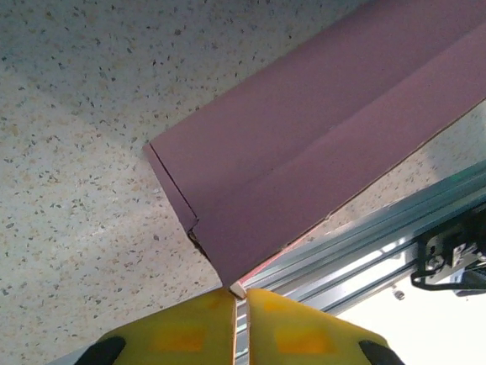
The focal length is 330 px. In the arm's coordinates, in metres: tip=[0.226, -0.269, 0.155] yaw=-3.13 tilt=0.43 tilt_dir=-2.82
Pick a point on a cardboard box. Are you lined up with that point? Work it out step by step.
Cardboard box: pixel (258, 166)
Going straight down, the gripper lands at: (157, 168)
Error right in the picture ~ 0.022 m
Error up in the picture ~ 0.029 m
Picture right, in the arm's axes = (cos(yaw), sin(yaw)) = (cos(-3.13), sin(-3.13)) = (-1.000, -0.012)
Picture up, in the arm's axes = (-sin(yaw), cos(yaw)) = (0.012, -1.000)
Move = error right * picture right + error up * picture up = 0.022 * (-1.000, -0.012) + 0.029 * (0.012, -1.000) = (-0.022, -0.029) m
New position = tip + move = (0.226, -0.269) + (-0.022, -0.029) = (0.204, -0.298) m
Distance to move = sqrt((-0.022)**2 + (-0.029)**2) = 0.036 m
Lined up (within 0.02 m)? 0.036 >= 0.02, so no
